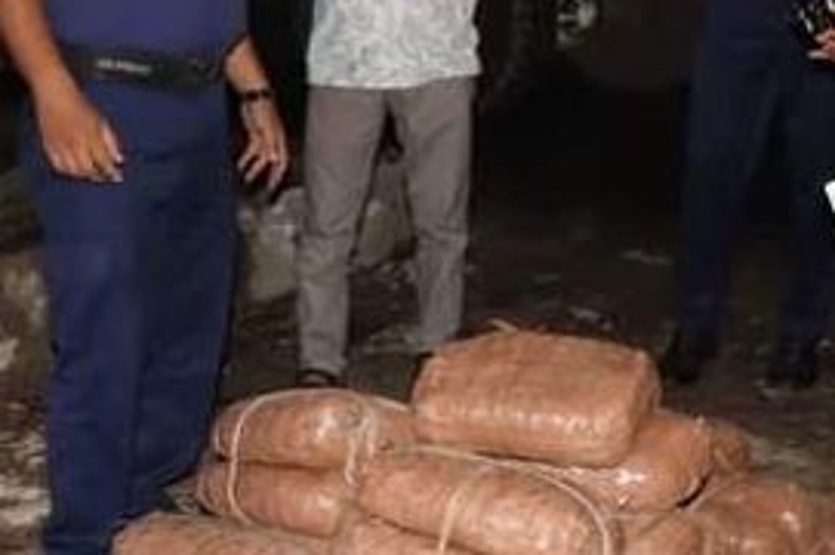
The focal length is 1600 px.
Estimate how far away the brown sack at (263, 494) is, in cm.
290.0
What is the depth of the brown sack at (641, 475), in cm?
285.4
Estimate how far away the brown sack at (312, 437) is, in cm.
290.0
